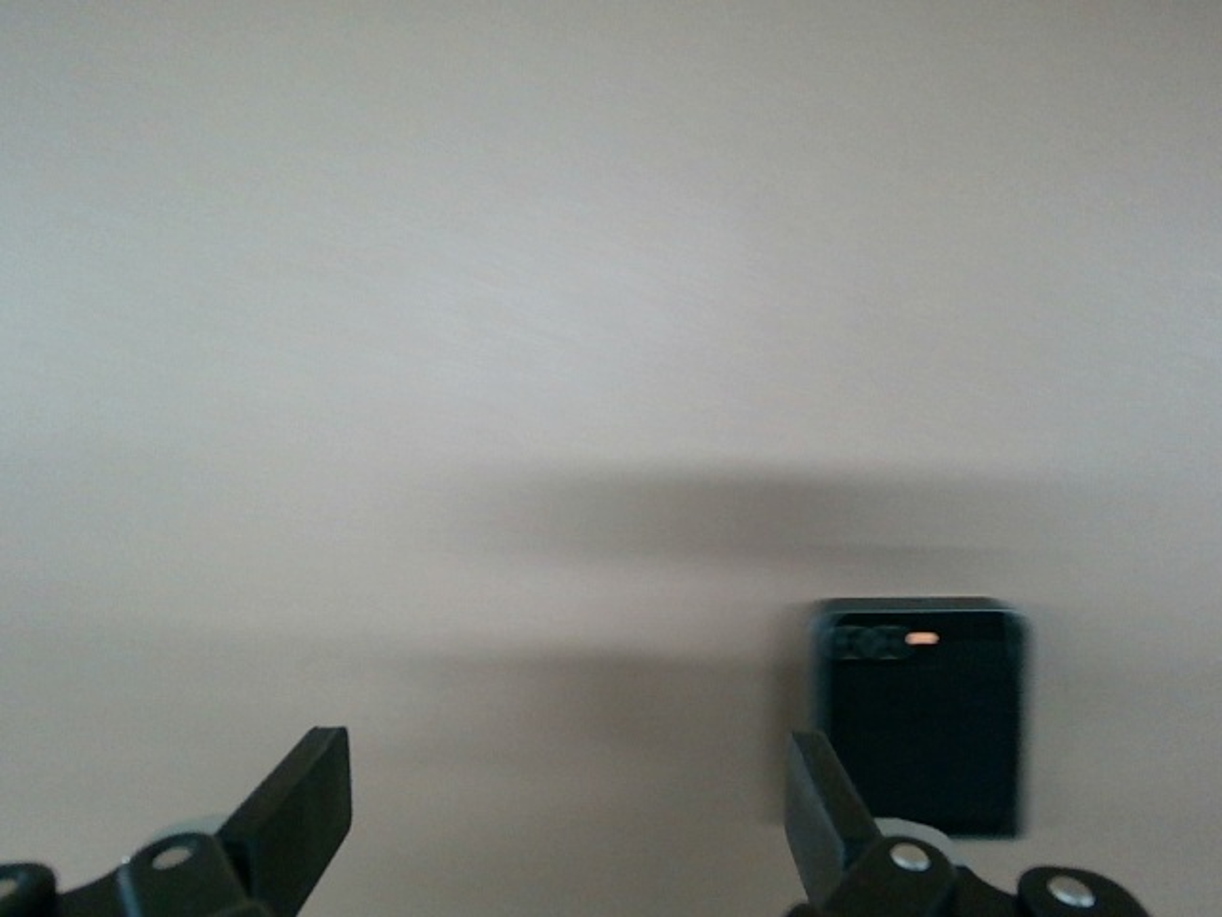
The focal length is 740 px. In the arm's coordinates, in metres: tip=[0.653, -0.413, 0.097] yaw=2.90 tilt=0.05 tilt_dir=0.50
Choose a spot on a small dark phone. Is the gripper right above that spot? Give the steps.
Small dark phone: pixel (919, 677)
Where the gripper would land: (599, 605)
Gap right in the picture: about 0.106 m
Gap up in the picture: about -0.019 m
Picture right, in the arm's axes = (cos(yaw), sin(yaw)) = (cos(2.90), sin(2.90)) = (-0.971, 0.239)
Picture up, in the arm's axes = (-sin(yaw), cos(yaw)) = (-0.239, -0.971)
Move = gap right * picture right + gap up * picture up = 0.106 * (-0.971, 0.239) + (-0.019) * (-0.239, -0.971) = (-0.098, 0.044) m
New position = tip + move = (0.653, -0.413) + (-0.098, 0.044) = (0.555, -0.369) m
Length of the move = sqrt((-0.098)^2 + 0.044^2) = 0.107 m
Lined up (within 0.02 m)? 0.107 >= 0.02, so no
